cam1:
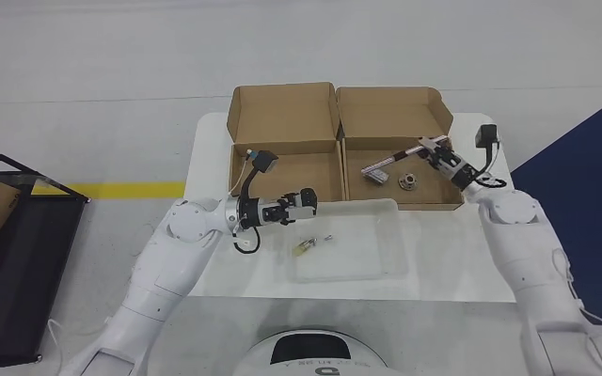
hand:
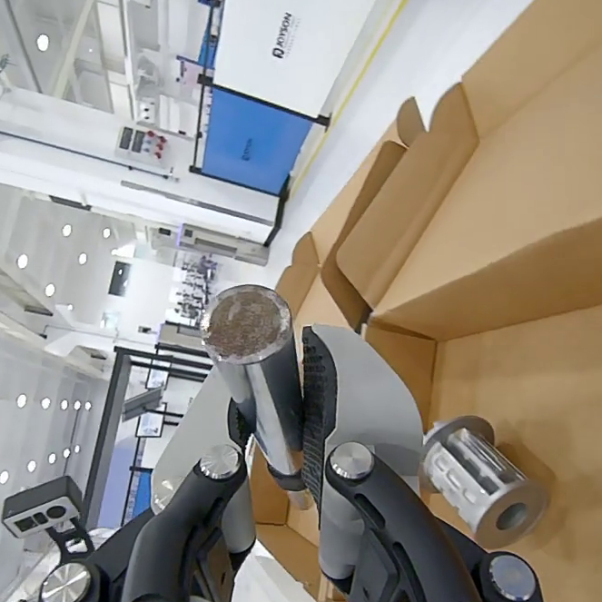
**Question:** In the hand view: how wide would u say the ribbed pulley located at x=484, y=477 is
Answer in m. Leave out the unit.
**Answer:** 0.040

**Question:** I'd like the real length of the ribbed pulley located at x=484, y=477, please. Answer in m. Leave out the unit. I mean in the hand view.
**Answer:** 0.075

